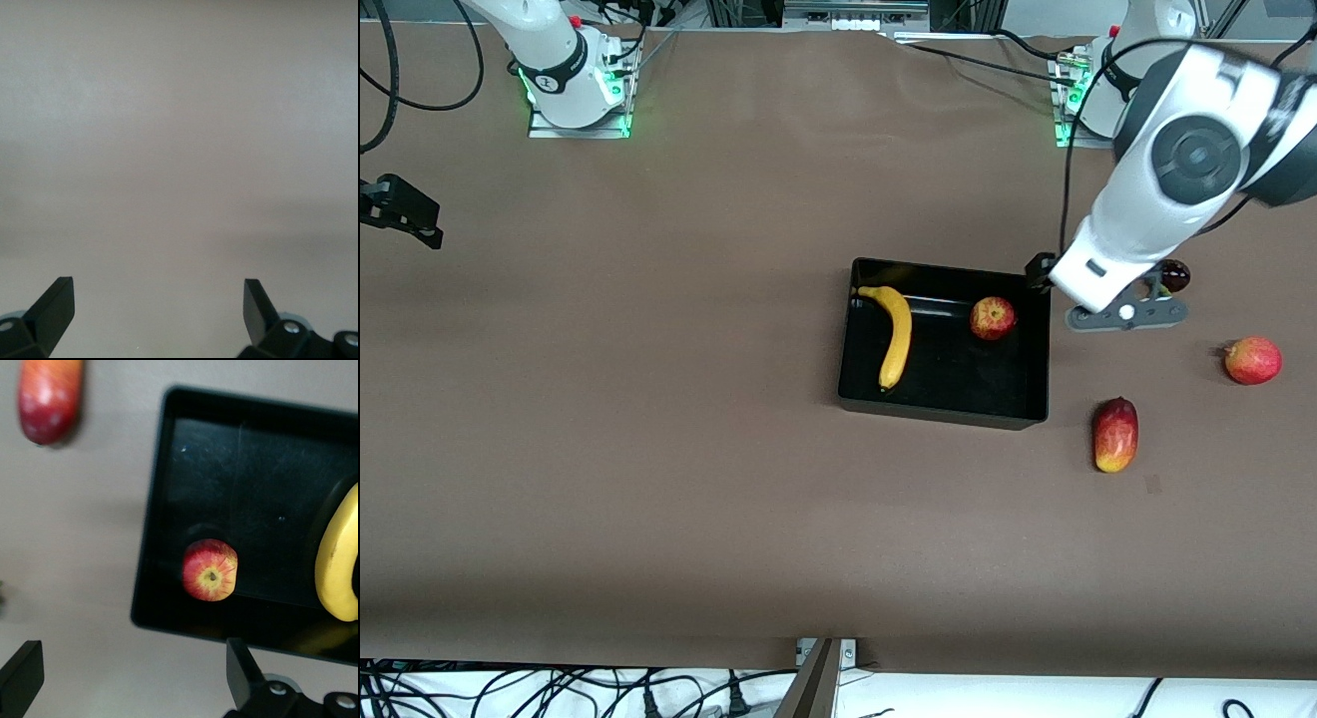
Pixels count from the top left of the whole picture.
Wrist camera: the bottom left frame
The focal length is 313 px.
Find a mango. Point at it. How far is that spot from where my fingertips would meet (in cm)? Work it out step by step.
Where the fingertips would meet: pixel (136, 646), depth ≈ 16.4 cm
Mango: pixel (49, 384), depth ≈ 31.6 cm
Ahead = object depth - fingertip depth = 31.6 - 16.4 = 15.2 cm
Right of the fingertips ≈ -9.9 cm
Down from the fingertips ≈ -20.9 cm
Distance = √(ahead² + right² + down²) = √(15.2² + (-9.9)² + (-20.9)²) = 27.7 cm
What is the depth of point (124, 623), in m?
0.446
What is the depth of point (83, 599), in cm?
44.0
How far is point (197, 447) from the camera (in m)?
0.371
